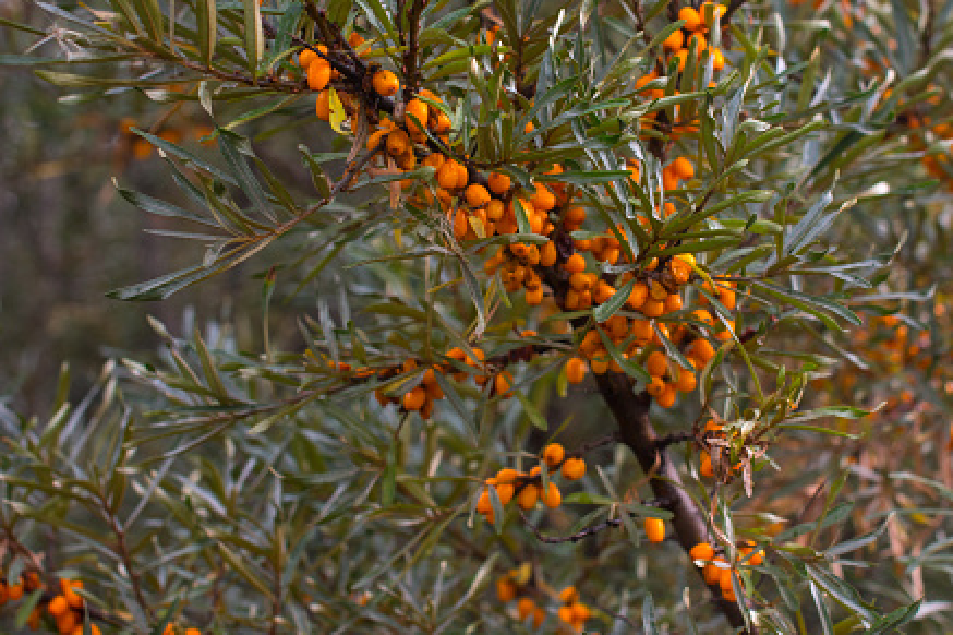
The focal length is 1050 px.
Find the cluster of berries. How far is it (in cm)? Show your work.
Location: (531, 483)
Edges: (476, 507), (585, 461)
Size in the image = √((585 − 476)² + (507 − 461)²) = 118 px
Actual size ≈ 4.5 cm
Depth = focal length × actual size / size in the image = 1050 × 4.5 / 118 = 40.0 cm
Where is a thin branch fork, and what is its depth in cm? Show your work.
Location: (585, 531)
Edges: (537, 537), (666, 507)
Size in the image = √((666 − 537)² + (537 − 507)²) = 132 px
Actual size ≈ 4.7 cm
Depth = focal length × actual size / size in the image = 1050 × 4.7 / 132 = 37.4 cm
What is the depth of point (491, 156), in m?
0.330
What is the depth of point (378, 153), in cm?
32.9
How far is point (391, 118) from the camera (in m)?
0.327
